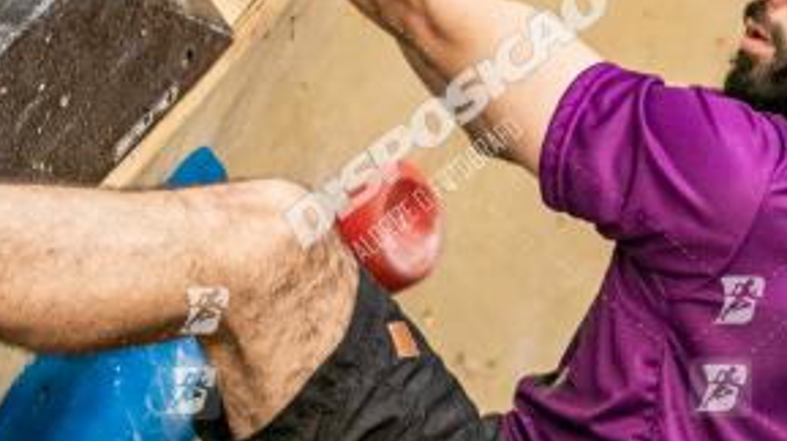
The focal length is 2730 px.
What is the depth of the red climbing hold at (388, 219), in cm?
309.6
